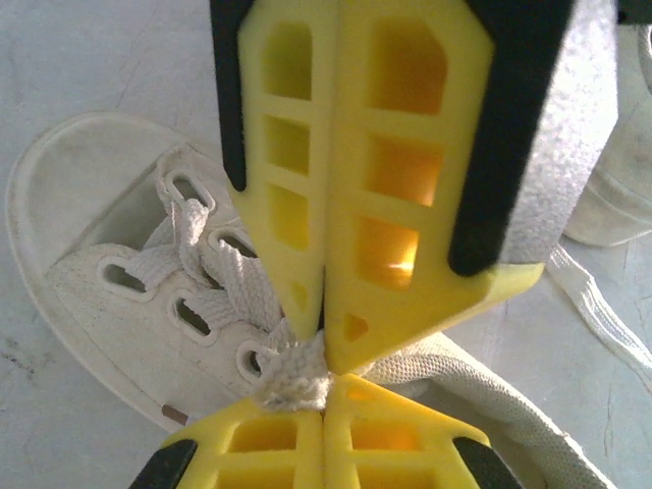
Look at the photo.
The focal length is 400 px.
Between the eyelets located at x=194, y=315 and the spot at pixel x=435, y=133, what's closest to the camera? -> the spot at pixel x=435, y=133
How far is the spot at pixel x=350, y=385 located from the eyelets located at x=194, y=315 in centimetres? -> about 6.1 cm
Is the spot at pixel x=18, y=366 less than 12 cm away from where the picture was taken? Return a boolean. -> false
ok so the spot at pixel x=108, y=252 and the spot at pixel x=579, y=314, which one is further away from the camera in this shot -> the spot at pixel x=579, y=314
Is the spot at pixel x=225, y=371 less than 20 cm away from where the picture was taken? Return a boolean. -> true
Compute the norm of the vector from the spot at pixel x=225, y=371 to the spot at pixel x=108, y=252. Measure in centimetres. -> about 6.2 cm
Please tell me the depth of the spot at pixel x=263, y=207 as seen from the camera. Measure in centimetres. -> about 6.9 cm
